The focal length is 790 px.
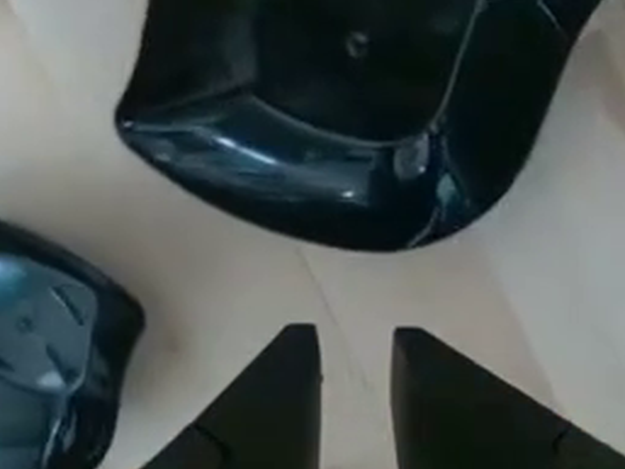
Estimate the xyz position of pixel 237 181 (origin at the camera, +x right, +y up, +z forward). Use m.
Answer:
(-0.017, 0.012, 0.171)

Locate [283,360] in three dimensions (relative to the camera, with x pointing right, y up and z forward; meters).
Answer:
(-0.003, -0.014, 0.091)

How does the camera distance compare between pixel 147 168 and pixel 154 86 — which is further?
pixel 147 168

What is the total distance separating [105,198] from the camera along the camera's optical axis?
0.740ft

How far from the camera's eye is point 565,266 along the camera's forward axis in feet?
0.610

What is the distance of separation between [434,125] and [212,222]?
7.9 cm

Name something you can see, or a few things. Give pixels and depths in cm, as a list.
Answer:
- wavy square dish (358, 37): 15.8 cm

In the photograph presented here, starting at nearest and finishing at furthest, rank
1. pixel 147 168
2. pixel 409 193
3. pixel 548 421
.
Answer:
pixel 548 421 < pixel 409 193 < pixel 147 168

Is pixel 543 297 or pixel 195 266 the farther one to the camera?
pixel 195 266

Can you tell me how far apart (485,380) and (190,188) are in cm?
10.5

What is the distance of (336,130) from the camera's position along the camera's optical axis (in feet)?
0.533

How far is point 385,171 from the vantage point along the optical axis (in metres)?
0.162

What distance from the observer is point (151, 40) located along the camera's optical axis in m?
0.174

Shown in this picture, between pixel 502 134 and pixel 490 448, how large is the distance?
0.323 feet

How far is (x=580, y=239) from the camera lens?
184 millimetres

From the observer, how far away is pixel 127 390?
0.238 m

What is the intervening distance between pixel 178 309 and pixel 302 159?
7.9 cm

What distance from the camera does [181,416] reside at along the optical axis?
9.19 inches
